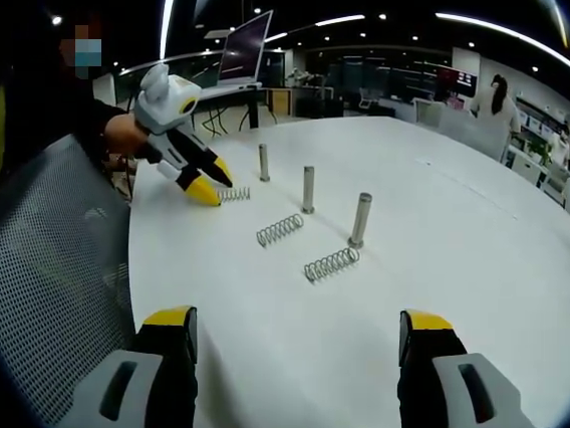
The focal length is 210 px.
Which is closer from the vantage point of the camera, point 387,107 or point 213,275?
point 213,275

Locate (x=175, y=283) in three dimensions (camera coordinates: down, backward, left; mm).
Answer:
(65, -174, 104)

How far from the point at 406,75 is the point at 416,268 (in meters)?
5.00

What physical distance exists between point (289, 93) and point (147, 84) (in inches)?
189.34

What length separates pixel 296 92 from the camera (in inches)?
167.82

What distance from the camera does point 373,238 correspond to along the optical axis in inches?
8.57

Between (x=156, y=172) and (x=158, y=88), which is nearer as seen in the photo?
(x=158, y=88)

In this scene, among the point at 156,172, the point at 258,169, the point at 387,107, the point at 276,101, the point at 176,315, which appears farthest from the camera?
the point at 276,101

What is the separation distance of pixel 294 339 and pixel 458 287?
166 mm

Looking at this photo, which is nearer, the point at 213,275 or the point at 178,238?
the point at 213,275

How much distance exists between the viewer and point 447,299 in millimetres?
142

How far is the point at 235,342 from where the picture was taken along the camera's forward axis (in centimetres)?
13.1

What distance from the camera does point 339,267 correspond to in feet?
0.61

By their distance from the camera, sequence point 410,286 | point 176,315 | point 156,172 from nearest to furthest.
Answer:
point 176,315 < point 410,286 < point 156,172

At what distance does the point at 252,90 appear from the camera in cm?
52.8

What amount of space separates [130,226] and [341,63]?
5630 mm

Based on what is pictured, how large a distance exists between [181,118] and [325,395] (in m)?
0.32

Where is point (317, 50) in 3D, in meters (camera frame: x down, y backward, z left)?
(-4.274, -4.301, -0.795)

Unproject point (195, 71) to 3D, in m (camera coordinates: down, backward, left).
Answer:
(-3.654, -4.209, 2.339)

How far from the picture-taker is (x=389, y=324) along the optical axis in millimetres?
135

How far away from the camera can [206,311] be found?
0.15 meters

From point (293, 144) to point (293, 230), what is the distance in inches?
12.82

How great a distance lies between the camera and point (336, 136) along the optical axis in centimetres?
57.0
